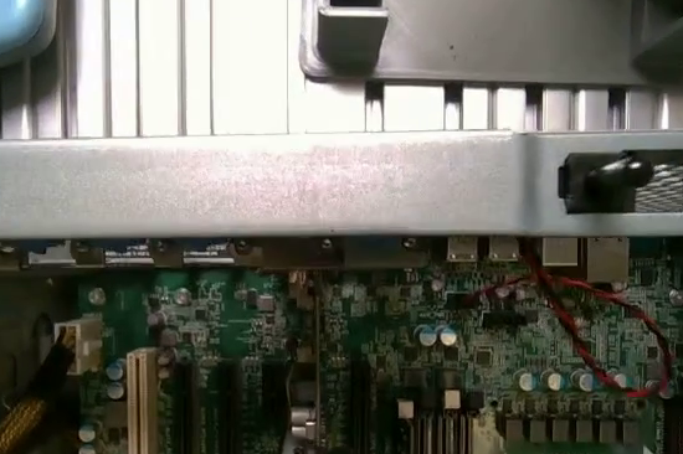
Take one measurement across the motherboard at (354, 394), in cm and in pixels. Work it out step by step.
True size ≈ 27.7 cm
Edge pixels: (78, 378), (663, 412)
Apparent size = √((663 − 78)² + (412 − 378)²) = 586 px
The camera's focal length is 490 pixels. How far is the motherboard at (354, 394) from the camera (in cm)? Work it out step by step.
Distance from the camera = focal length × true size / apparent size = 490 × 27.7 / 586 = 23.2 cm
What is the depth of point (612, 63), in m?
0.234
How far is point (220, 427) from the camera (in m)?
0.235
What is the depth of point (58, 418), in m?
0.227
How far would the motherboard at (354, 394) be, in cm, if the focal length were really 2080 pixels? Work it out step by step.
Distance from the camera = focal length × true size / apparent size = 2080 × 27.7 / 586 = 98.3 cm
